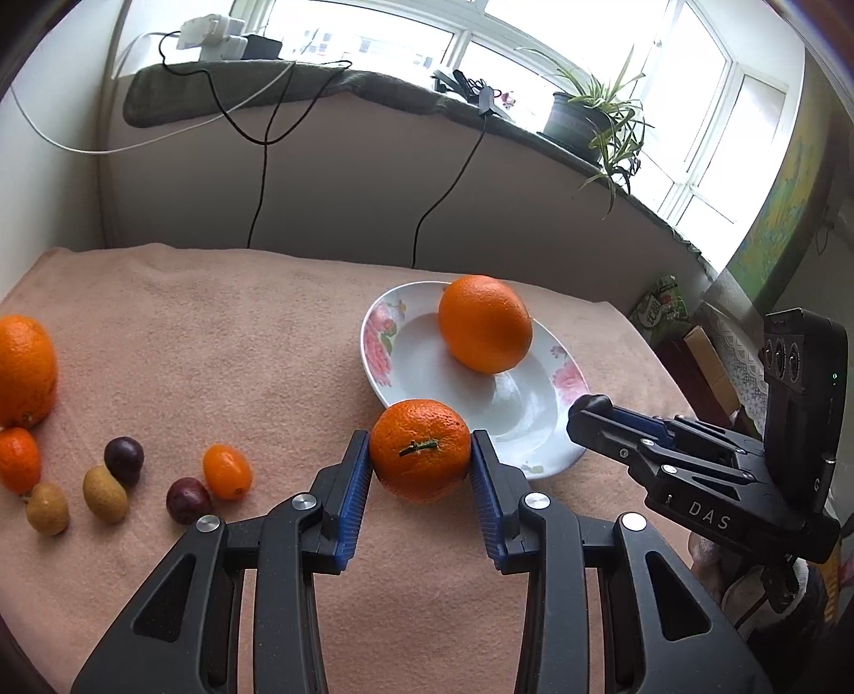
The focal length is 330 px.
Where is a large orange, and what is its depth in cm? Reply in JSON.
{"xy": [484, 323], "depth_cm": 21.4}
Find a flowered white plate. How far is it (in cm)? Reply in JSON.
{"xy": [523, 422], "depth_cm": 22.8}
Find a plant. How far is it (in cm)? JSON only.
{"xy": [598, 118], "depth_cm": 37.4}
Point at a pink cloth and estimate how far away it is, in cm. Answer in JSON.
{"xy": [214, 331], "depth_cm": 19.7}
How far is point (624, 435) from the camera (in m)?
0.142
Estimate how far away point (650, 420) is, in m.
0.159
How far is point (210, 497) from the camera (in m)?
0.128
